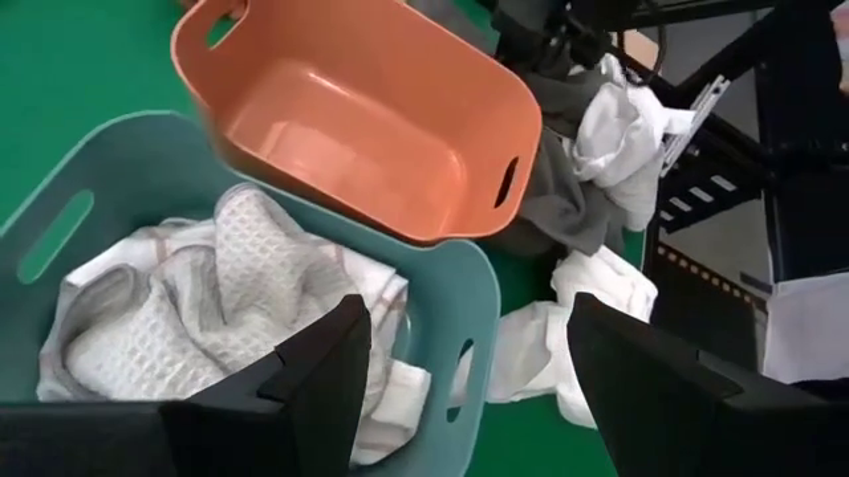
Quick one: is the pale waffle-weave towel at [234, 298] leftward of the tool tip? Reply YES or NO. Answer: YES.
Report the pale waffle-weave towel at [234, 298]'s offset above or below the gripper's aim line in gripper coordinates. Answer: 7.1 cm down.
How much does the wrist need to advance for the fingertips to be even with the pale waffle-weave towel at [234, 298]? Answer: Approx. 14.7 cm.
